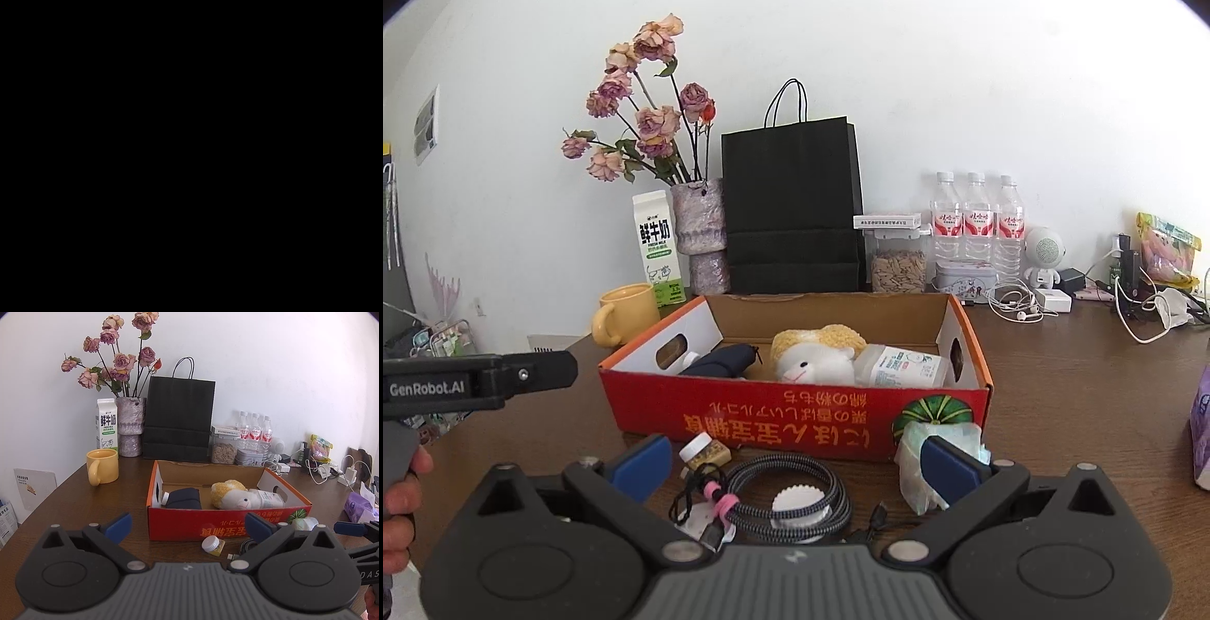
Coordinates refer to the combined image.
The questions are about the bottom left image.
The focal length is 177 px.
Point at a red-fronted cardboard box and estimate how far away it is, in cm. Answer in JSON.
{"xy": [220, 525], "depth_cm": 27.6}
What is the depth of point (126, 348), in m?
0.605
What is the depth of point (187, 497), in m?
0.353
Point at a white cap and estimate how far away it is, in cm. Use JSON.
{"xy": [213, 545], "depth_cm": 25.7}
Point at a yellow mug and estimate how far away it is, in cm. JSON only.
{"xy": [103, 466], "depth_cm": 42.9}
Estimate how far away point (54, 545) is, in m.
0.067
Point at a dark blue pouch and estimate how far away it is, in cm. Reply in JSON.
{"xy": [185, 499], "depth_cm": 35.0}
